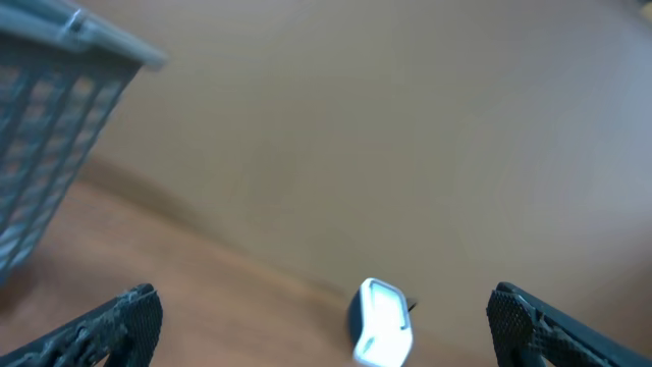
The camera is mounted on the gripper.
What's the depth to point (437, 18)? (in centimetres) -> 57.6cm.
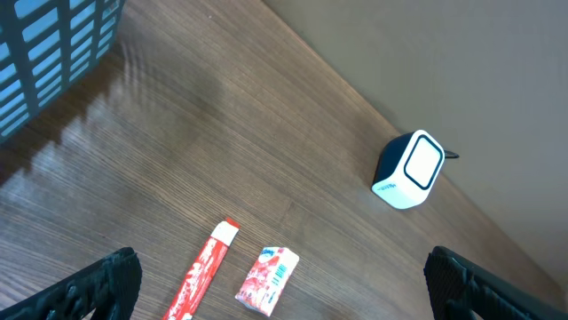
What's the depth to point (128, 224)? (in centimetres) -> 31.1cm.
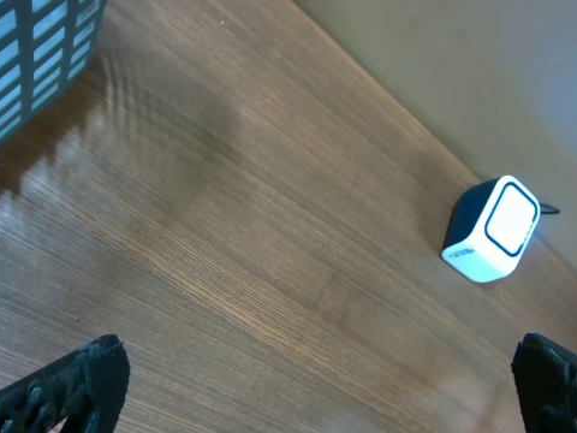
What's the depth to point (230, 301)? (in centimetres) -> 36.7cm.
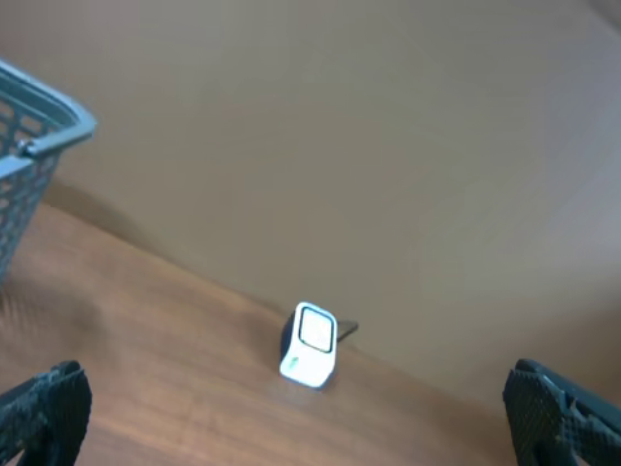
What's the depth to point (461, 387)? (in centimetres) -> 97.5cm.
